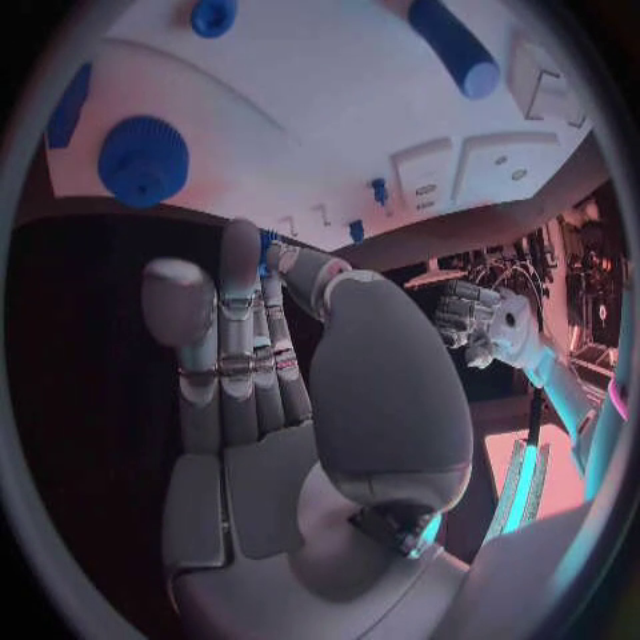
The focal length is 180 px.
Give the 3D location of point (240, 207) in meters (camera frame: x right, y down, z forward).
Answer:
(-0.074, -0.089, 0.156)

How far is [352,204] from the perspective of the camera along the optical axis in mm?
189

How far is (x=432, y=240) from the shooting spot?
0.344m

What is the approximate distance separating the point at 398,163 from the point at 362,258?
1.067 ft

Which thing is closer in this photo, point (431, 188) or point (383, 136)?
point (383, 136)

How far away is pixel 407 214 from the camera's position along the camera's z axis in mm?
216

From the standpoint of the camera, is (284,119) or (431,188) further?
(431,188)

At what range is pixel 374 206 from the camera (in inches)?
7.66

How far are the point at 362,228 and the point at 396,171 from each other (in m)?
0.100

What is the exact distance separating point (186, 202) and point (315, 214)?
139 millimetres

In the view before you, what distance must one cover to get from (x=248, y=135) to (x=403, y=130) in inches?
3.96

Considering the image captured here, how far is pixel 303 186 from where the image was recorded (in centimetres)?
14.5

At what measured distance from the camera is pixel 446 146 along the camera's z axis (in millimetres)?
94

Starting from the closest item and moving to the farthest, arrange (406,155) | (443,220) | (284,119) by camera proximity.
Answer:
(284,119)
(406,155)
(443,220)

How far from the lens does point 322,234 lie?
257mm

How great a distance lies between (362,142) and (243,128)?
0.257ft

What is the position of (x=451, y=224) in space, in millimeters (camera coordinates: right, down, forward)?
(250, -139, 257)

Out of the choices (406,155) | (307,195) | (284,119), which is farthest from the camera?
(307,195)

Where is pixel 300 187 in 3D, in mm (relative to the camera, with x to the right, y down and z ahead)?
(-13, -96, 147)

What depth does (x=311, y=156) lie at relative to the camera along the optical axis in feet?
0.364

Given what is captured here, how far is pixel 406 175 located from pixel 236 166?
0.140 meters

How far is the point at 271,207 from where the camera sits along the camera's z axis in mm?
169
